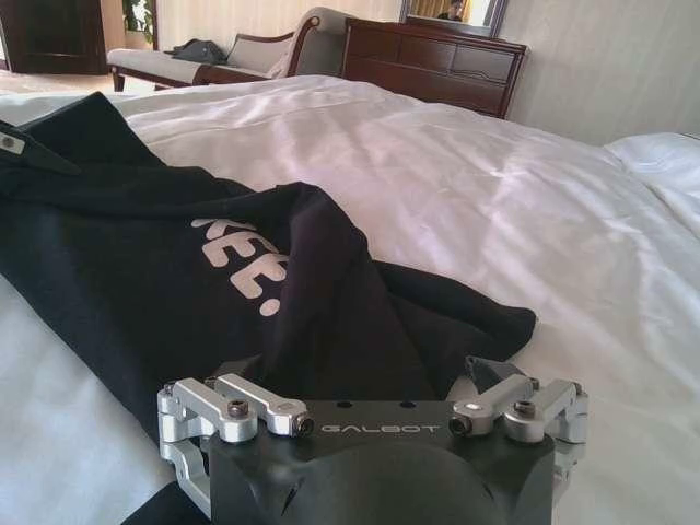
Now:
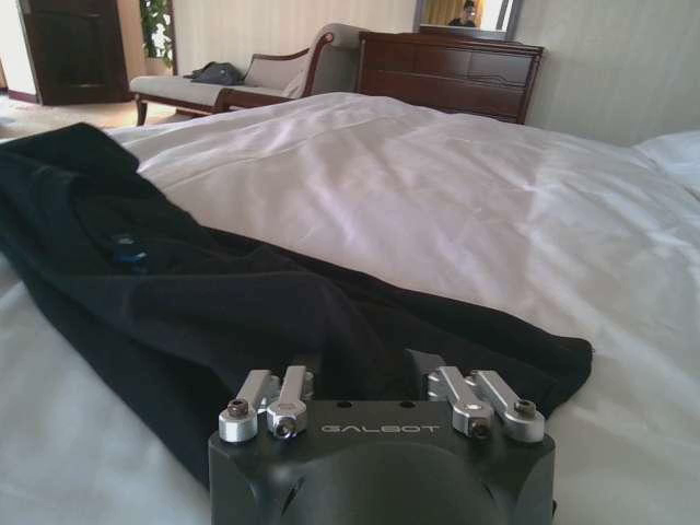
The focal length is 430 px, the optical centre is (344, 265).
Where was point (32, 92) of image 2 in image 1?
[2, 58]
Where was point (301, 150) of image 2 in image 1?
[274, 124]
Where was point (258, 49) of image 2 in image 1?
[243, 29]
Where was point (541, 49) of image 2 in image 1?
[524, 48]
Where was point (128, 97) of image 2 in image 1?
[105, 70]
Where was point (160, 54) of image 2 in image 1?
[140, 27]
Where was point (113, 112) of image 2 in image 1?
[88, 83]
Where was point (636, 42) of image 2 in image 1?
[614, 47]
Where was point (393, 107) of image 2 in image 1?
[372, 93]
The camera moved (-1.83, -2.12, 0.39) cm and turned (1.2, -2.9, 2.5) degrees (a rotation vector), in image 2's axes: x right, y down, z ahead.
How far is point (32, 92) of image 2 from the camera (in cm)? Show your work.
In image 1: (2, 58)
Lens distortion: small
Corrected for the turn = (2, 58) rotated by (-1.2, 2.9, -2.5) degrees = (31, 90)
Disparity in y = 90 - 92 = -2 px, too small to triangulate
Estimated depth ≈ 391.8 cm
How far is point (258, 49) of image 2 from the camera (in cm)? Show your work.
In image 1: (243, 29)
Lens distortion: small
Corrected for the turn = (243, 29) rotated by (-1.2, 2.9, -2.5) degrees = (257, 47)
Disparity in y = 47 - 49 = -2 px, too small to triangulate
Estimated depth ≈ 365.8 cm
